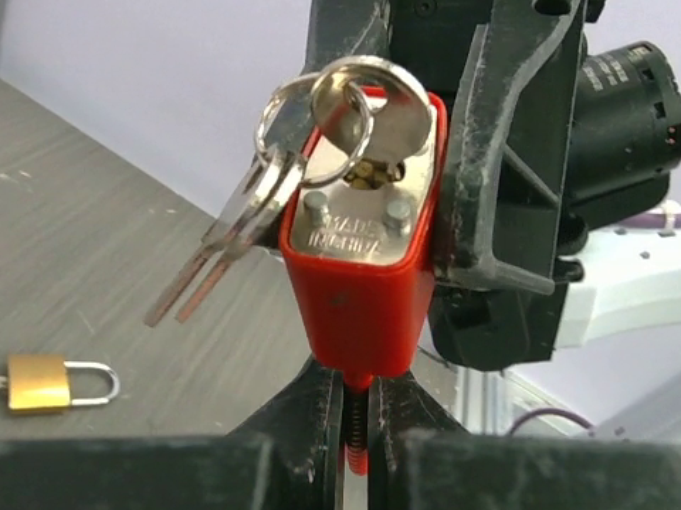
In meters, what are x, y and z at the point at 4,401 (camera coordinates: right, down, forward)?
(-0.247, 0.108, 0.411)

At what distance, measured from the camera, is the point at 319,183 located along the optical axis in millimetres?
72

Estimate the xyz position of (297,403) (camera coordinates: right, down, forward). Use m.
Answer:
(-0.007, 0.025, 0.094)

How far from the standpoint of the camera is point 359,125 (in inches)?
2.80

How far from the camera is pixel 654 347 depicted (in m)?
0.722

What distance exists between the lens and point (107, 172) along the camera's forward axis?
0.654m

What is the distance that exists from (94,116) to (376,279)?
0.744m

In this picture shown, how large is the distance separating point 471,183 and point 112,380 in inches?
18.12

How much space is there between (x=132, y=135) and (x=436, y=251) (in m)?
0.721

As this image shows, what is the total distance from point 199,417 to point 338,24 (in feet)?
1.403

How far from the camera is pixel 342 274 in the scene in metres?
0.067

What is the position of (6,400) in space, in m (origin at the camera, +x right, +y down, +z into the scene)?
(-0.247, 0.108, 0.412)

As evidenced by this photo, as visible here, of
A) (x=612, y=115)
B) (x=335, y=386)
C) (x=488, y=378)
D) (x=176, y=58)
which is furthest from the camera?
(x=488, y=378)

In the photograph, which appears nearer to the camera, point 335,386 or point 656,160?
point 335,386

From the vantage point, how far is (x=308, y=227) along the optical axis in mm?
70

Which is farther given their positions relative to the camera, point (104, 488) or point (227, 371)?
point (227, 371)

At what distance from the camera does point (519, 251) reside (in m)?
0.134

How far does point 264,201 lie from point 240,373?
0.498m

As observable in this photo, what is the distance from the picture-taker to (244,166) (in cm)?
71.8

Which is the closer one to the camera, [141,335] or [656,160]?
[656,160]

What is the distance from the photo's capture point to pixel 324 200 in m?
0.071

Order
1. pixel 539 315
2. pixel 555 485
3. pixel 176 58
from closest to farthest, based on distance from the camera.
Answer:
pixel 555 485 < pixel 539 315 < pixel 176 58
